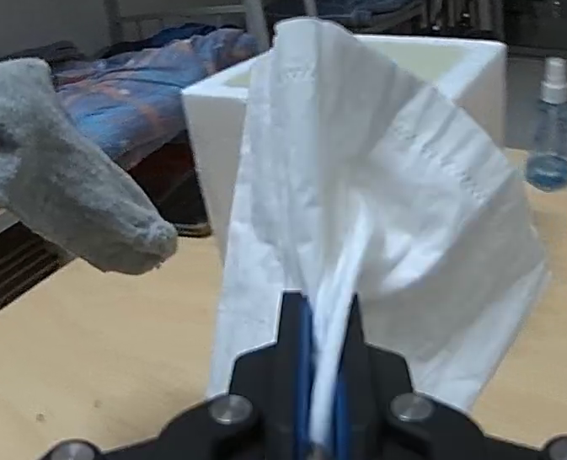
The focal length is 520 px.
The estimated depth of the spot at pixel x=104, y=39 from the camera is 245.3 centimeters.
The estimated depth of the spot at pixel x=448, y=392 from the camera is 12.2 centimeters.
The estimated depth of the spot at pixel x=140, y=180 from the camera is 192.9 centimeters.
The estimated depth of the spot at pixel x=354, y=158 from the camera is 12.5 centimeters.
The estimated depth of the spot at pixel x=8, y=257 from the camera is 178.6 centimeters.
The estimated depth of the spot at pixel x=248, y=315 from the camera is 12.6 centimeters.
